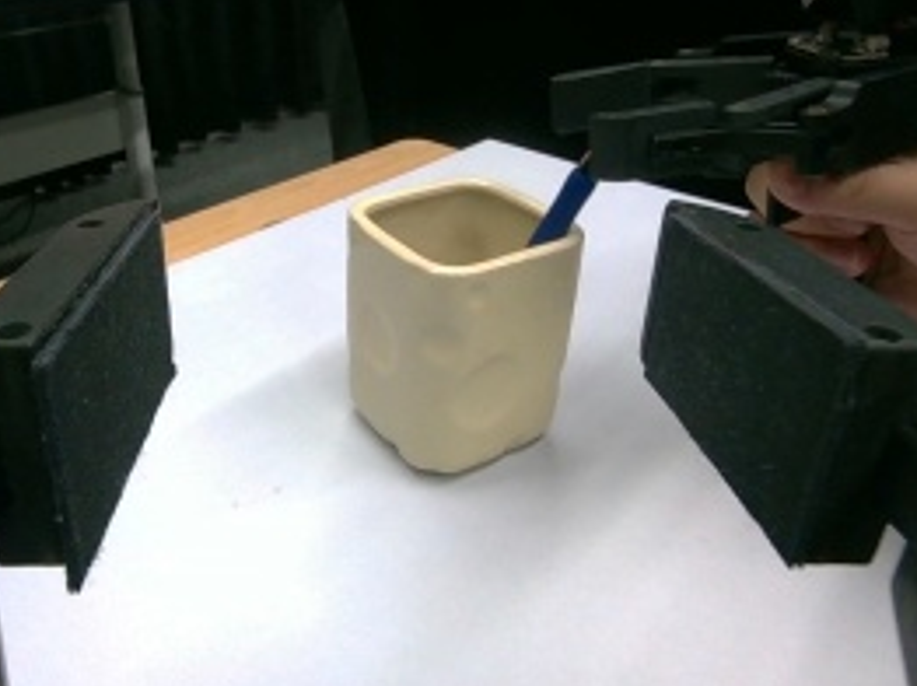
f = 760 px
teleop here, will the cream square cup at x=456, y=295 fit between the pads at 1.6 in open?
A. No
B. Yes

A

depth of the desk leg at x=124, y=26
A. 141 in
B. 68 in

B

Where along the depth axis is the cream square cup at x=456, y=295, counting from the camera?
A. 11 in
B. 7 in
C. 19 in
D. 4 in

A

